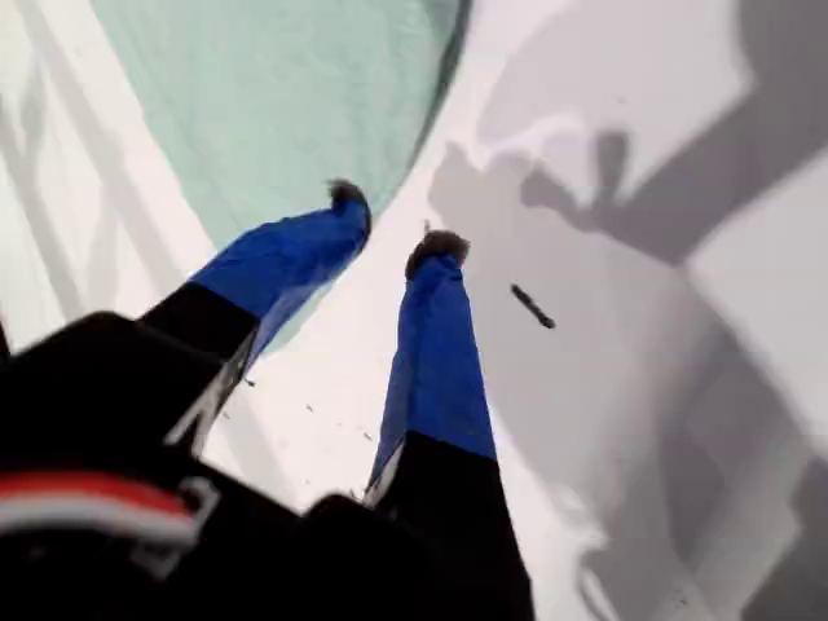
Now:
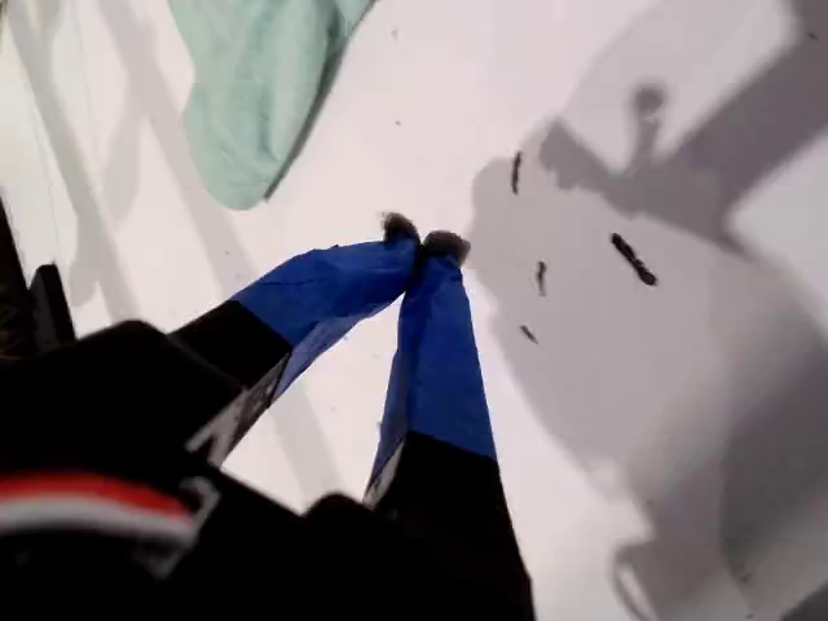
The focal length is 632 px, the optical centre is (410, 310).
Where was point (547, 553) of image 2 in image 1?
hidden
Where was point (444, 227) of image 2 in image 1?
hidden
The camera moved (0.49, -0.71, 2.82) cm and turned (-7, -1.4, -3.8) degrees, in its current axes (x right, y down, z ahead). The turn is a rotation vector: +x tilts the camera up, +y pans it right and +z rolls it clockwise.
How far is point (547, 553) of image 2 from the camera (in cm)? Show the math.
Same point in image 1: hidden, so can't triangulate
Depth ≈ 20.4 cm
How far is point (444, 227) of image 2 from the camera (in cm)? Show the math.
Same point in image 1: hidden, so can't triangulate
Depth ≈ 21.7 cm
